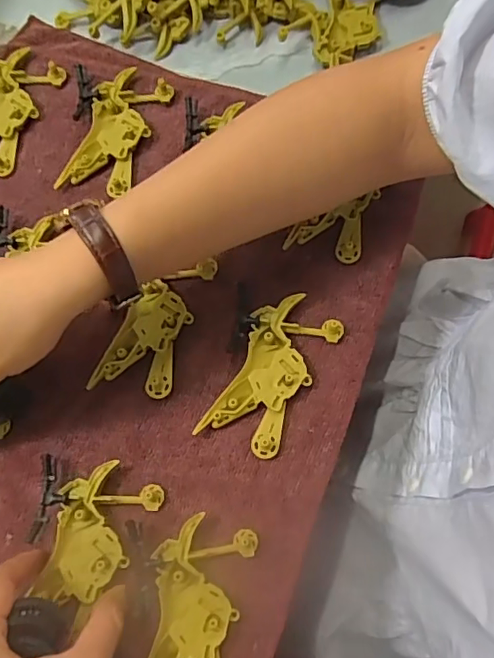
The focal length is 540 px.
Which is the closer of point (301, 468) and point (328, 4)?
point (301, 468)

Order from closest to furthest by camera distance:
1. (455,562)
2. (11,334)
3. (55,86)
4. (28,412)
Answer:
(11,334), (455,562), (28,412), (55,86)

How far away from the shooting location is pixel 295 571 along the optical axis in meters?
0.288

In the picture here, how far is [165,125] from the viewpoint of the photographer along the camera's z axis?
401 millimetres

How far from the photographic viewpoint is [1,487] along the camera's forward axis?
1.004 ft

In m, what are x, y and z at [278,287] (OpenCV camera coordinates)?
(0.020, -0.026, 0.350)

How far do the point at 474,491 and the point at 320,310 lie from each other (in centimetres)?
14.1

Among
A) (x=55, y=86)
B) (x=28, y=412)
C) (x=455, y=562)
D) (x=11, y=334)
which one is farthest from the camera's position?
(x=55, y=86)

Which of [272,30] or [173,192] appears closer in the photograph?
[173,192]

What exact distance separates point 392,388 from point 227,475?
179 mm

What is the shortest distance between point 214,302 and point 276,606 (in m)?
0.186

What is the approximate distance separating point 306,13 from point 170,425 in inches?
12.96

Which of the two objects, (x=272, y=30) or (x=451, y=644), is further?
(x=272, y=30)

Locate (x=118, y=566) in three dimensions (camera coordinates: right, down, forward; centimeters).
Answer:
(-7.1, 13.1, 28.4)

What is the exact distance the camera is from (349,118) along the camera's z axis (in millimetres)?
286

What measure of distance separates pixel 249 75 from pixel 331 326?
0.219 metres

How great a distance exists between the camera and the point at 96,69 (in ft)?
1.381

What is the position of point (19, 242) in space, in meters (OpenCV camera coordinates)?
(-0.149, -0.055, 0.359)

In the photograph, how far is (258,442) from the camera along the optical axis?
313 millimetres

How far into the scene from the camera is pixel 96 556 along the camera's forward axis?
0.287m

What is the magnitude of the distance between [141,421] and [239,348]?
0.074 m

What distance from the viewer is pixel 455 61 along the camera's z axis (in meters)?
0.248

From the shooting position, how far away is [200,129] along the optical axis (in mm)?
388
